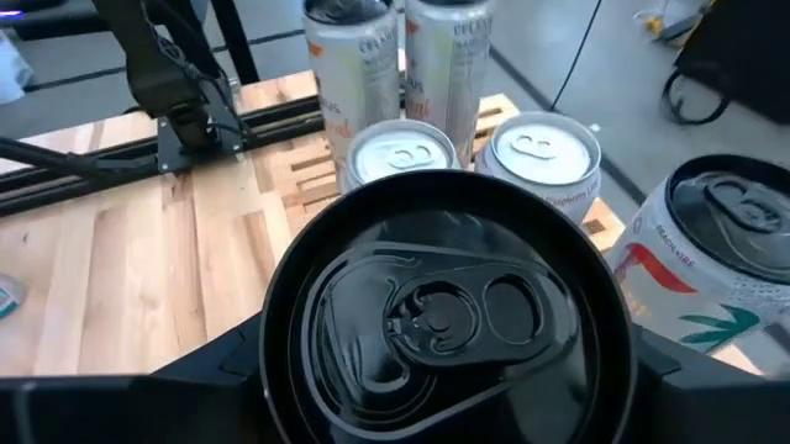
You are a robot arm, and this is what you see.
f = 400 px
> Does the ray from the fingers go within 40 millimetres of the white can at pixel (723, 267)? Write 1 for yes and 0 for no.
0
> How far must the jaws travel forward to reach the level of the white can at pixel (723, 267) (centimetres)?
1.3
